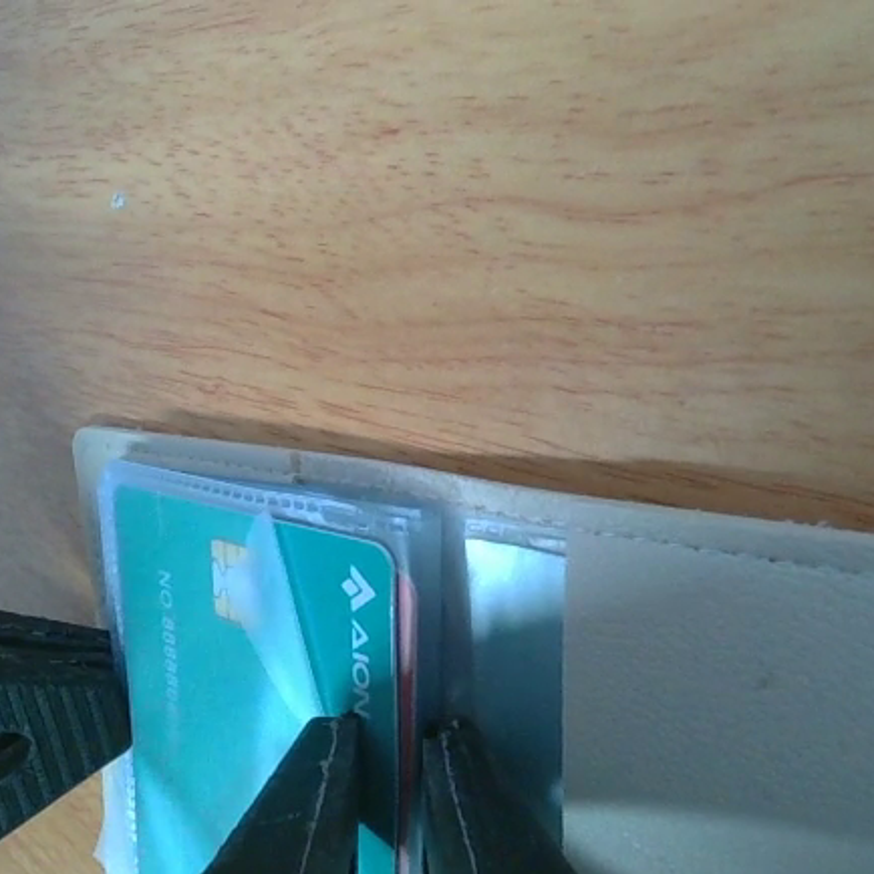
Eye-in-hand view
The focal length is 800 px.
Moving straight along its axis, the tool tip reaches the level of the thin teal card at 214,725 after 1.7cm.
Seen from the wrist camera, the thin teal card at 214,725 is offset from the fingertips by 2.6cm left.
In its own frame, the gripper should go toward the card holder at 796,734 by 3.7cm right and 2.0cm up.
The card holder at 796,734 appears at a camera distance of 7.1cm.
